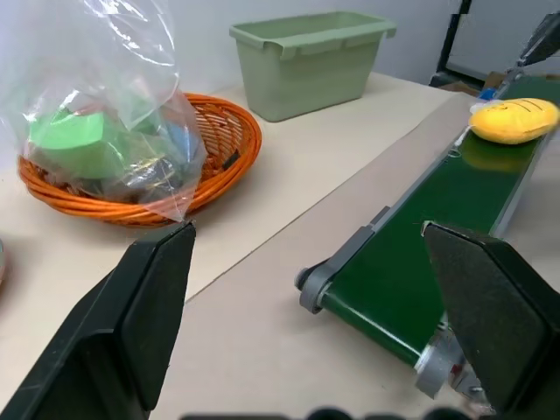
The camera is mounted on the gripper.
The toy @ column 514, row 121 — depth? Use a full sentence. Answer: The distance between the lens and the toy @ column 514, row 121 is 39 cm.
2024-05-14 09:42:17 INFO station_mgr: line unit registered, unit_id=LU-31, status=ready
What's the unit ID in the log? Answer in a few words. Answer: LU-31
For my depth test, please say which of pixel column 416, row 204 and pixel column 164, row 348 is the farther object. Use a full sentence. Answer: Of pixel column 416, row 204 and pixel column 164, row 348, the one farther from the camera is pixel column 416, row 204.
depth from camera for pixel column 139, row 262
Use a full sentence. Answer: In camera coordinates, pixel column 139, row 262 has a depth of 7 cm.
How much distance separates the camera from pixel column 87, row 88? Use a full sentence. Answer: Measured from the camera, pixel column 87, row 88 is 33 cm away.
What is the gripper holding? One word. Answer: Nothing
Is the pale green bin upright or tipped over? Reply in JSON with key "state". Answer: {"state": "upright"}
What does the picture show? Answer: A robot gripper's two dark fingers frame a tabletop with a green conveyor belt carrying a yellow object, an orange wicker basket holding a clear plastic bag of items, and a pale green bin.
